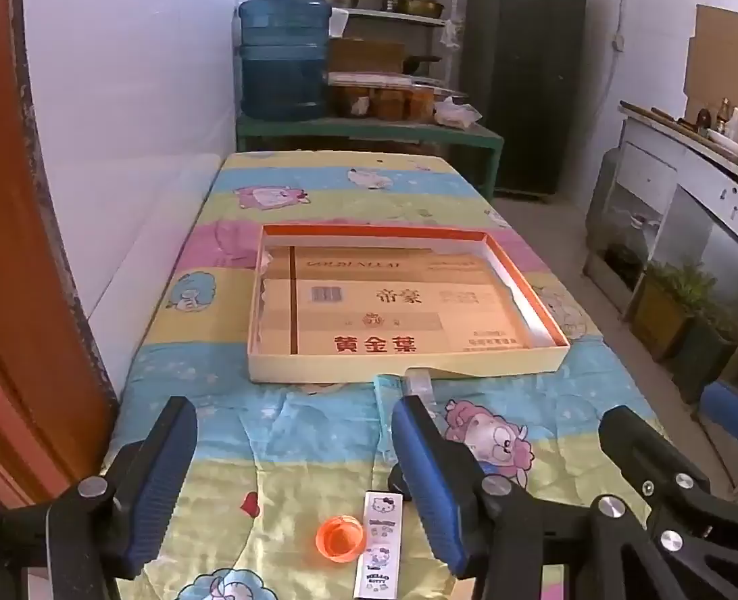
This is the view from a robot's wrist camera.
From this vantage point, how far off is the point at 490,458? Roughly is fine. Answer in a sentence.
From the lens, the point at 490,458 is about 0.3 metres away.

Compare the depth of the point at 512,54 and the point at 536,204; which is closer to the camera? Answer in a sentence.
Measured from the camera, the closer of the point at 512,54 and the point at 536,204 is the point at 512,54.

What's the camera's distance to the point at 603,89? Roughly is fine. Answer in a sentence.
The camera is separated from the point at 603,89 by 1.9 metres.

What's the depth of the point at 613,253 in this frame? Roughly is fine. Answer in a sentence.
The range from the camera to the point at 613,253 is 1.5 metres.

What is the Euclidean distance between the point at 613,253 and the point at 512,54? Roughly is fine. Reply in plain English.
Straight-line distance, the point at 613,253 to the point at 512,54: 1.1 metres.

